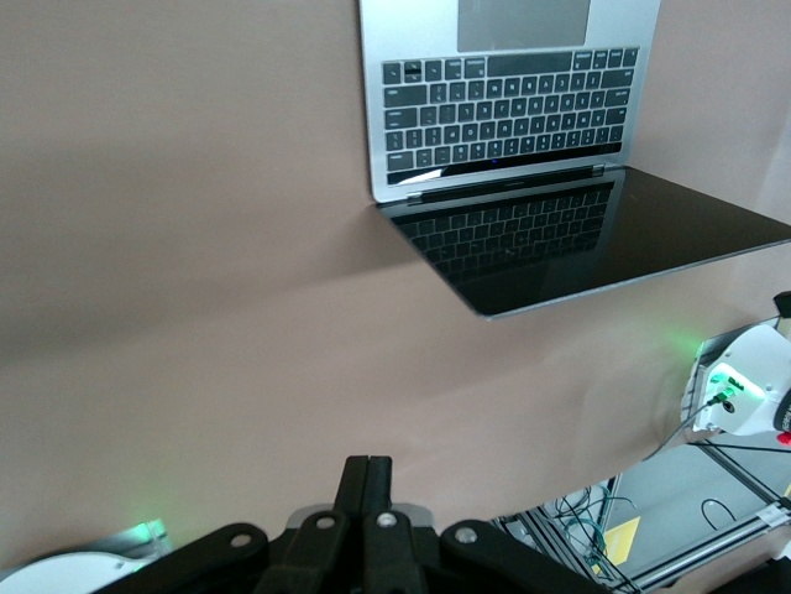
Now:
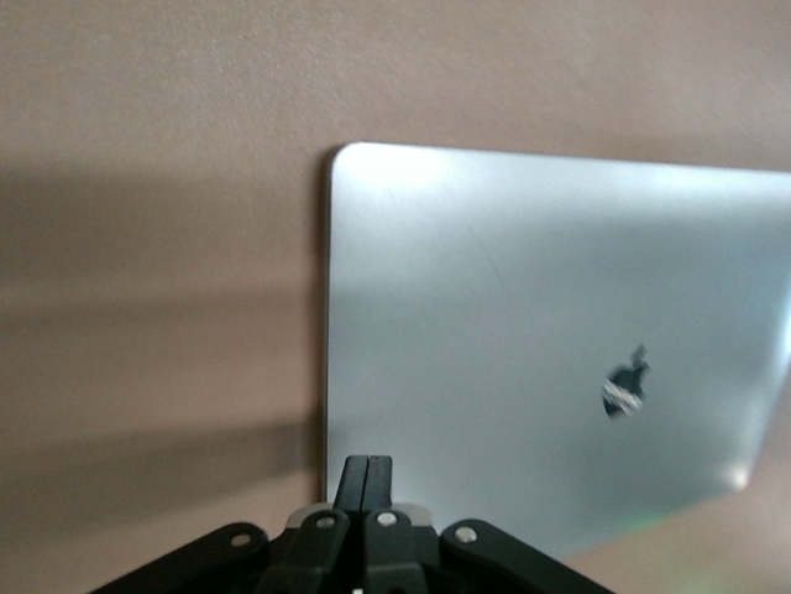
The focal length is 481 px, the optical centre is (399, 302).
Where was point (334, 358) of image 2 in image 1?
[365, 34]
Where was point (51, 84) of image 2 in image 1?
out of view
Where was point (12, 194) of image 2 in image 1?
out of view
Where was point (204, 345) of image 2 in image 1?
[310, 25]
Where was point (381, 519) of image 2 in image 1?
on the gripper
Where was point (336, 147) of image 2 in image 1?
out of view
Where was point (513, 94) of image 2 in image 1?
out of view
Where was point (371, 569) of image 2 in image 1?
on the gripper
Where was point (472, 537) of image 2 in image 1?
on the gripper
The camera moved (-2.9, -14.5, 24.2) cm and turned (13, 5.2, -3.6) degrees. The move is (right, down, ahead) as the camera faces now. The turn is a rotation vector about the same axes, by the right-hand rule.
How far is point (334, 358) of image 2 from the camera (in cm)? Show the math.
In image 1: (365, 34)
Lens distortion: small
With the camera's turn undone = (365, 34) rotated by (-13, -5.2, 3.6) degrees = (338, 159)
Shift in y = 159 - 358 = -199 px
Pixels from centre = 159 - 302 = -143 px
Depth = (focal length * move down - pixels from centre * move ahead) / shift = (481 * (-14.5) - (-143) * 24.2) / (-199) = (-6974.5 - (-3460.6)) / (-199) = -3513.9 / (-199) = 17.7 cm
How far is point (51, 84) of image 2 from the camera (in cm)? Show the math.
In image 1: out of view, so can't triangulate
Depth by eye ~ 11.9 cm
